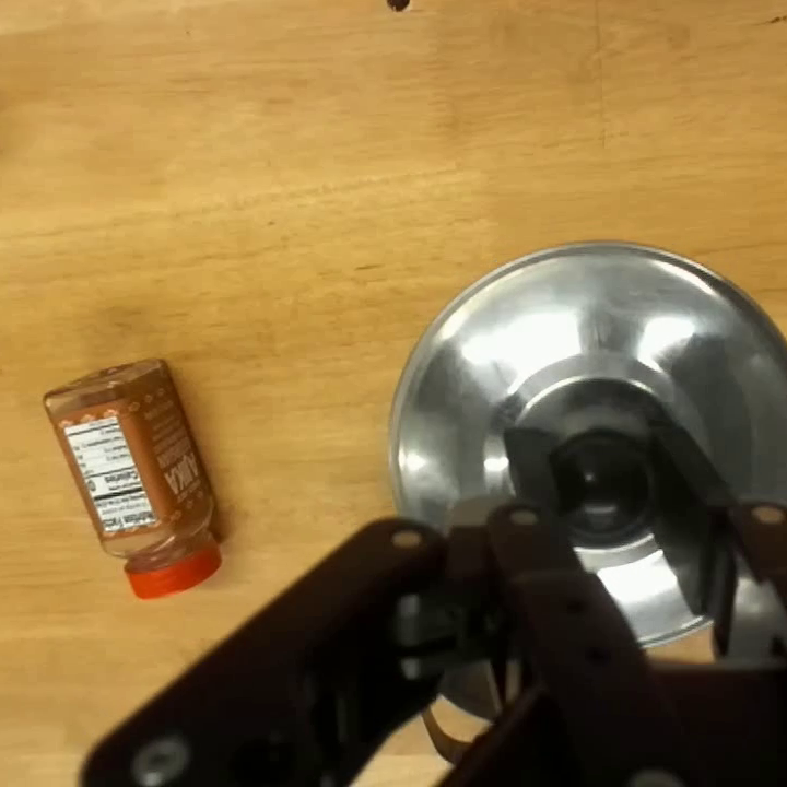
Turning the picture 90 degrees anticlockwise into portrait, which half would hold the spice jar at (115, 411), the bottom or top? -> Bottom
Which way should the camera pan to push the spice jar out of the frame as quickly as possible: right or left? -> Right
